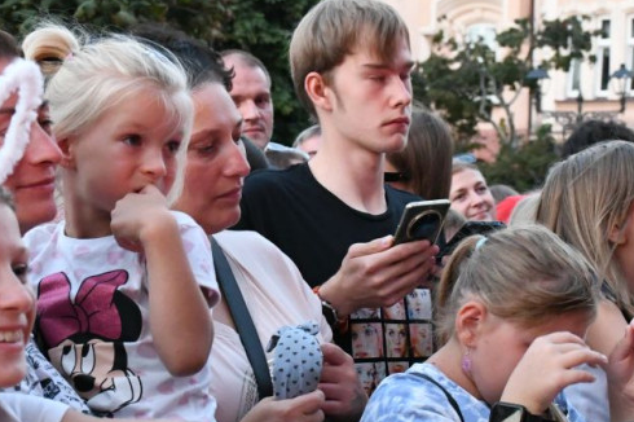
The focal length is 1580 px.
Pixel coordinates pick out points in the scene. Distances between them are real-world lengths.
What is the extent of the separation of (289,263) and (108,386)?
0.87 metres

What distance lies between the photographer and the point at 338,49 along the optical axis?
14.4 feet

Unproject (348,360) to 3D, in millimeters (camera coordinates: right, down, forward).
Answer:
(74, 348, 3676)

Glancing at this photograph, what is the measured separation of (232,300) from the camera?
359cm

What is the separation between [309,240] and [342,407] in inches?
30.2

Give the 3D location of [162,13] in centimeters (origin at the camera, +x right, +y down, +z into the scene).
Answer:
(-144, -183, 1470)

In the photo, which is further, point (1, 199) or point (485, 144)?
point (485, 144)

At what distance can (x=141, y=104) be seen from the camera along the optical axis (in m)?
3.24

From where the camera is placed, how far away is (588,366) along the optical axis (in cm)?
377

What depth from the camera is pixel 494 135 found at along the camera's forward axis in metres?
43.5

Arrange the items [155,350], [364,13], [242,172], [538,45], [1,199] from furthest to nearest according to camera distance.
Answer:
1. [538,45]
2. [364,13]
3. [242,172]
4. [155,350]
5. [1,199]

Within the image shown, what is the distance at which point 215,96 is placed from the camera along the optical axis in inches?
150

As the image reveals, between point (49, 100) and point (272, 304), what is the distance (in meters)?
0.73

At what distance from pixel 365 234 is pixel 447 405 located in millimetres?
992

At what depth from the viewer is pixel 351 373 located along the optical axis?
12.0ft

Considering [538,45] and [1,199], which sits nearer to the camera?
[1,199]

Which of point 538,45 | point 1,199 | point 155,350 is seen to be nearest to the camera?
point 1,199

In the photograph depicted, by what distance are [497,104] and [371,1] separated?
116 ft

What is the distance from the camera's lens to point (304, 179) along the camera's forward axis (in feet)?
14.4

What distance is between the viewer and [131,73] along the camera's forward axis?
328 cm

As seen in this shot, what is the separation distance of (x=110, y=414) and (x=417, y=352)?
1.32 m

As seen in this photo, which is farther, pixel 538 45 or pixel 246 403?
pixel 538 45

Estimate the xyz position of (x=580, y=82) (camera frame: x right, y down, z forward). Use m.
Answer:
(7.60, -3.72, 45.61)
